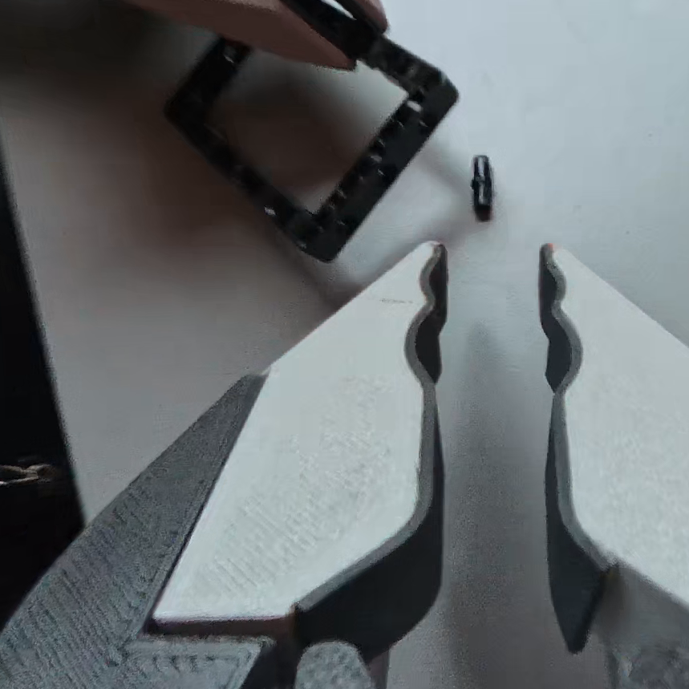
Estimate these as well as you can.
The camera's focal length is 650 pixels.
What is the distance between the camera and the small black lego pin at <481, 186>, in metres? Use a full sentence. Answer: Looking through the camera, the small black lego pin at <481, 186> is about 0.170 m away.
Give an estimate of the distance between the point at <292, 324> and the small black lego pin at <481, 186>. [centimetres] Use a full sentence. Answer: The point at <292, 324> and the small black lego pin at <481, 186> sit about 6.5 cm from each other.
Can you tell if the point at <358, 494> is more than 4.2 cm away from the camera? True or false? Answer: True
